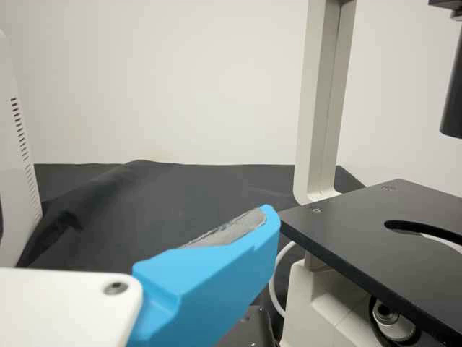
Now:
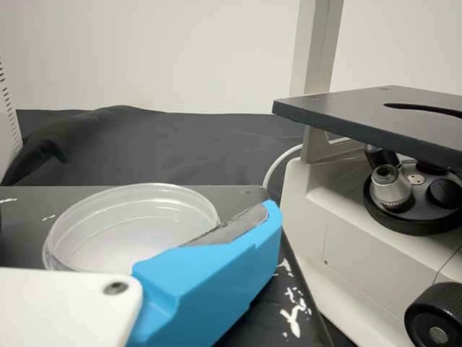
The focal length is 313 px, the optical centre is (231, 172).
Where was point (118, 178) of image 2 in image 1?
[130, 250]
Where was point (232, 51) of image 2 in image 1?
[245, 108]
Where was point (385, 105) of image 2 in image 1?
[385, 224]
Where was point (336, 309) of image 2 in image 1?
out of view
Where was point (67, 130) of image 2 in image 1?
[85, 196]
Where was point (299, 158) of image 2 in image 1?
[303, 264]
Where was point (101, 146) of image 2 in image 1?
[117, 210]
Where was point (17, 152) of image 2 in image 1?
[36, 223]
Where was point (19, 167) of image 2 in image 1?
[37, 244]
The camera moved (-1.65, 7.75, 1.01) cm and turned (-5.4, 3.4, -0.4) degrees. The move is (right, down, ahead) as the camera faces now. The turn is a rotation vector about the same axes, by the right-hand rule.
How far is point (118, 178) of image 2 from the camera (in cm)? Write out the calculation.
Match in image 1: (130, 250)
Lens distortion: small
Corrected for the turn = (130, 250) rotated by (5.4, -3.4, 0.4) degrees = (111, 220)
Disparity in y = 220 - 178 = 42 px
Pixels from centre = 220 - 172 = 48 px
Depth = (focal length * move down - pixels from centre * move ahead) / disparity = (313 * 7.75 - 48 * 1.01) / 42 = (2425.75 - 48.48) / 42 = 2377.27 / 42 = 56.6 cm
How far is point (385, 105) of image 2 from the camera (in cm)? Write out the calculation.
Match in image 1: (385, 224)
Lens distortion: small
Corrected for the turn = (385, 224) rotated by (5.4, -3.4, 0.4) degrees = (361, 194)
Disparity in y = 194 - 105 = 89 px
Pixels from centre = 194 - 172 = 22 px
Depth = (focal length * move down - pixels from centre * move ahead) / disparity = (313 * 7.75 - 22 * 1.01) / 89 = (2425.75 - 22.22) / 89 = 2403.53 / 89 = 27.0 cm
